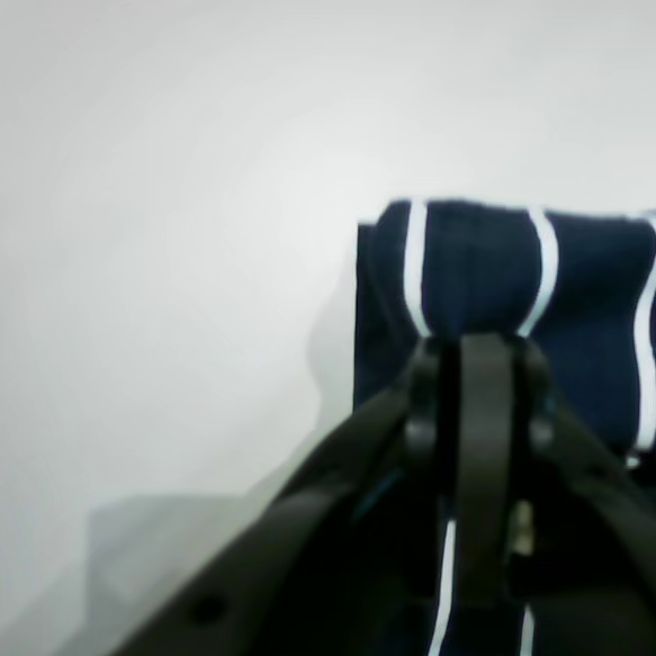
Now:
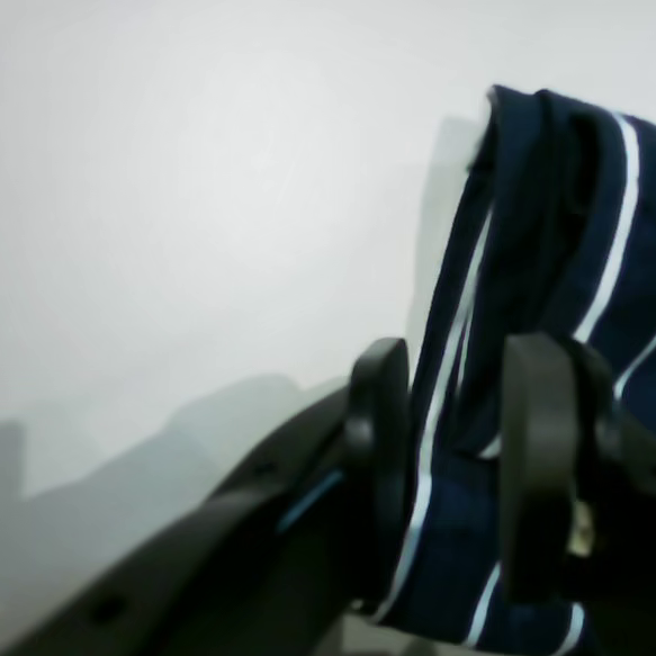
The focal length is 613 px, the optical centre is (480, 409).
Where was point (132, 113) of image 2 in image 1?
[103, 342]
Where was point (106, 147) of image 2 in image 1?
[89, 373]
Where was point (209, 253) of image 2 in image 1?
[174, 438]
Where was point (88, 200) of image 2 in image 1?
[83, 415]
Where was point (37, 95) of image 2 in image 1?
[38, 344]
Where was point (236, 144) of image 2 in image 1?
[180, 348]
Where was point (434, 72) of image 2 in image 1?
[324, 250]
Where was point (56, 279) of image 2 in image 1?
[70, 480]
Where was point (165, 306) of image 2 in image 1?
[149, 486]
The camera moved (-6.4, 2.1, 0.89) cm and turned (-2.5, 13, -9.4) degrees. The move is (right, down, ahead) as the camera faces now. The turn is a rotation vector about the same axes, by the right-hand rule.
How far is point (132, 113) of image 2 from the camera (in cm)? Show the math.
Match in image 1: (103, 342)
Lens distortion: small
Without the rotation = (103, 342) rotated by (2.5, -13, 9.4) degrees = (-105, 213)
Disparity in x = -105 − 132 = -237 px
Pixels from centre = -105 − 480 = -585 px
Depth = (focal length × move right − pixels from centre × move ahead) ÷ disparity = (613 × (-6.4) − (-585) × 0.89) ÷ (-237) = (-3923.2 − (-520.65)) ÷ (-237) = -3402.55 ÷ (-237) = 14.4 cm
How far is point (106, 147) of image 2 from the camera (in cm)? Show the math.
Match in image 1: (89, 373)
Lens distortion: small
Without the rotation = (89, 373) rotated by (2.5, -13, 9.4) degrees = (-130, 246)
Disparity in x = -130 − 106 = -236 px
Pixels from centre = -130 − 480 = -610 px
Depth = (focal length × move right − pixels from centre × move ahead) ÷ disparity = (613 × (-6.4) − (-610) × 0.89) ÷ (-236) = (-3923.2 − (-542.9)) ÷ (-236) = -3380.3 ÷ (-236) = 14.3 cm
